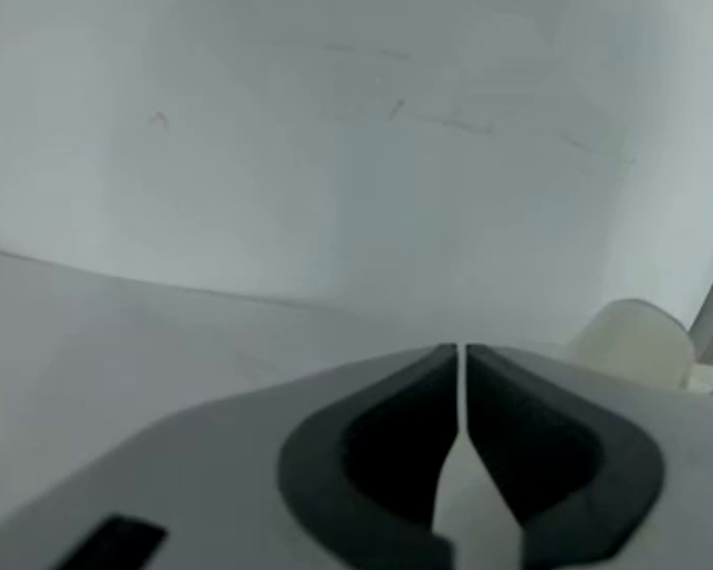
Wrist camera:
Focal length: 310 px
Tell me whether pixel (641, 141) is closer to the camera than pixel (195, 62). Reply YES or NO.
NO
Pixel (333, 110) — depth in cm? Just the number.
19.0
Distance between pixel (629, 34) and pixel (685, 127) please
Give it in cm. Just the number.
18.1
